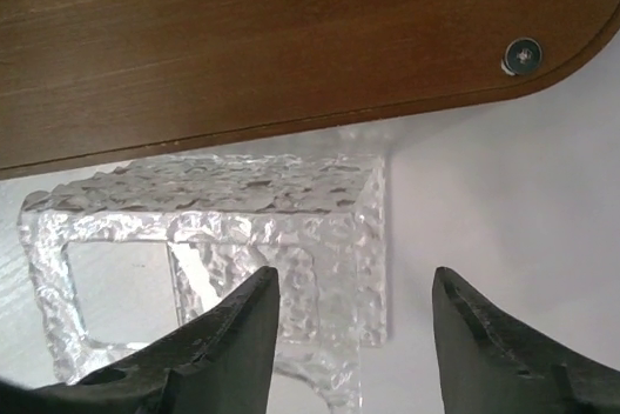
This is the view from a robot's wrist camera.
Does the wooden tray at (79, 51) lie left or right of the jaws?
left
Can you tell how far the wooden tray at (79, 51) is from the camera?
18.9 centimeters
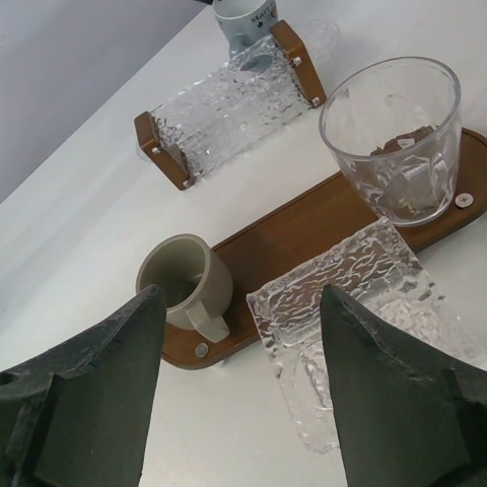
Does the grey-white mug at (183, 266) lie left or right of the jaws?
left
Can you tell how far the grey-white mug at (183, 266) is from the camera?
35.8 centimeters
